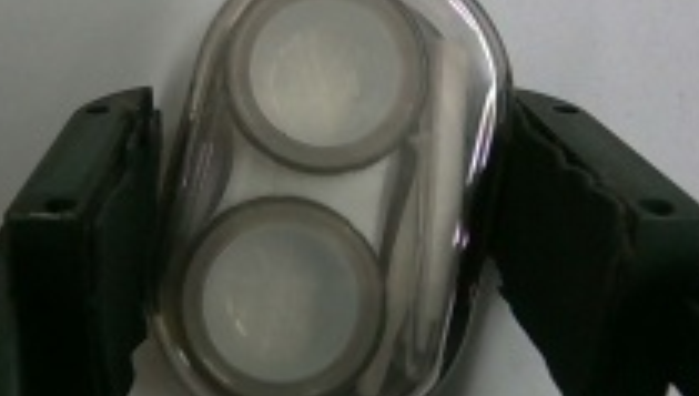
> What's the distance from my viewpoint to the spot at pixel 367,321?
0.084 meters
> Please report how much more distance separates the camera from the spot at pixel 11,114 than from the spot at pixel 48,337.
0.037 meters
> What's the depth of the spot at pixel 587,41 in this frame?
0.115 meters
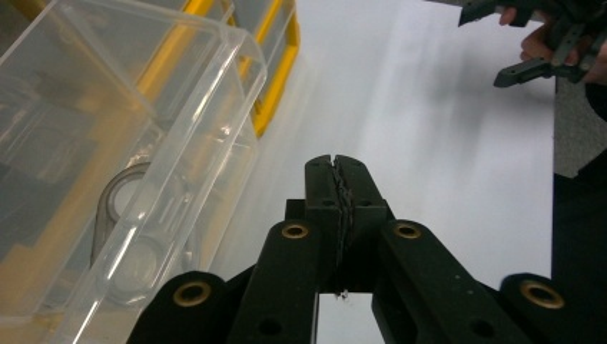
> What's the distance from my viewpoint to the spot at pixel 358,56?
0.464 meters
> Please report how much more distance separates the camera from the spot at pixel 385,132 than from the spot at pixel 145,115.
0.226 meters
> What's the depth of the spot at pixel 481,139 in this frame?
0.407 meters
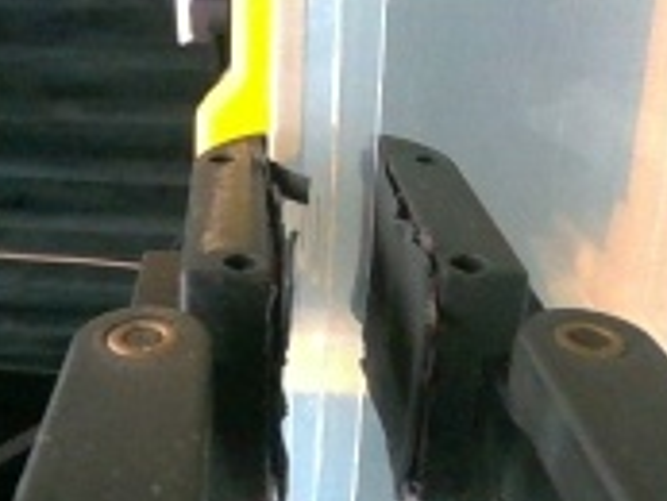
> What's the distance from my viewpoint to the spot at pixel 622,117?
0.177 meters
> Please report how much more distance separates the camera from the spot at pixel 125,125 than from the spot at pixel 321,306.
1.972 meters
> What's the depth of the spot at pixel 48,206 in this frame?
2.136 meters
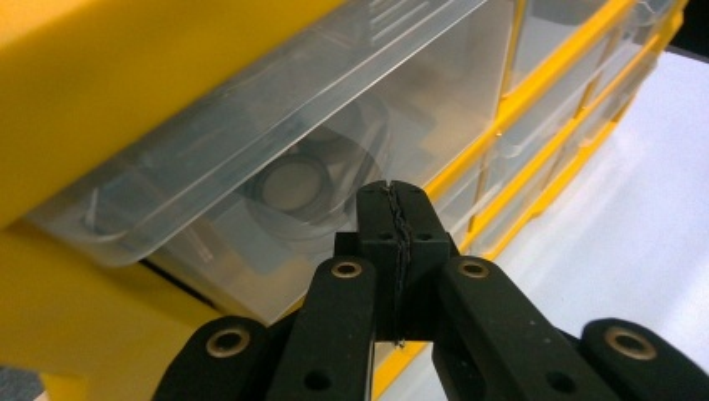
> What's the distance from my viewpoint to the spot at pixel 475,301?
0.066 meters
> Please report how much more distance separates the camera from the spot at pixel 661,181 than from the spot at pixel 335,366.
0.301 meters
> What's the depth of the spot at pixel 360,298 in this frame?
0.067 meters
